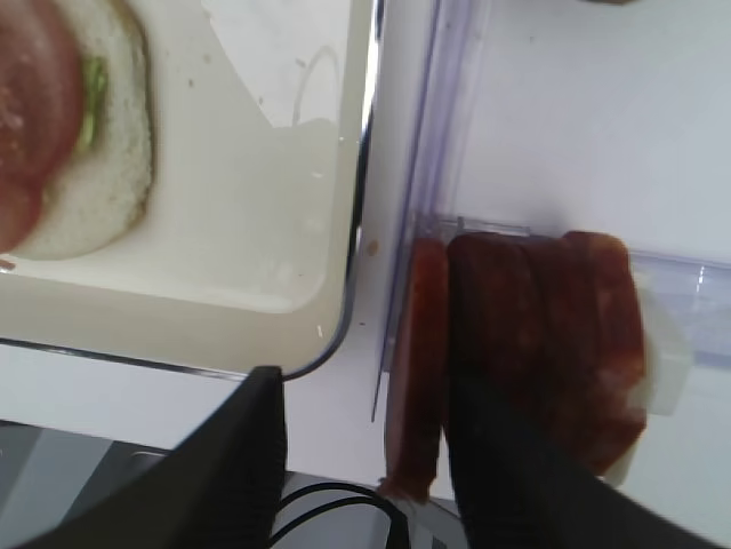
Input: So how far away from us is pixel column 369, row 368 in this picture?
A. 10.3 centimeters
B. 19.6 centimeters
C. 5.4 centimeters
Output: B. 19.6 centimeters
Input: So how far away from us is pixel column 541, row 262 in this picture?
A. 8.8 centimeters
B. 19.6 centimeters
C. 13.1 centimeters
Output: C. 13.1 centimeters
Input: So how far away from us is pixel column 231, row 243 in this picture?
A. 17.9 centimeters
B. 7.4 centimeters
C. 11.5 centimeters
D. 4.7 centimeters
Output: A. 17.9 centimeters
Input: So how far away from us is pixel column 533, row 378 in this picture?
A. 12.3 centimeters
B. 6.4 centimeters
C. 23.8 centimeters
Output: A. 12.3 centimeters
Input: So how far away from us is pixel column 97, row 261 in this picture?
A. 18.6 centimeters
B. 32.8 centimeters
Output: A. 18.6 centimeters
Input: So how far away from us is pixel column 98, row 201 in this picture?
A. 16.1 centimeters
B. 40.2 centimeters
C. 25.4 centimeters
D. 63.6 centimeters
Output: A. 16.1 centimeters
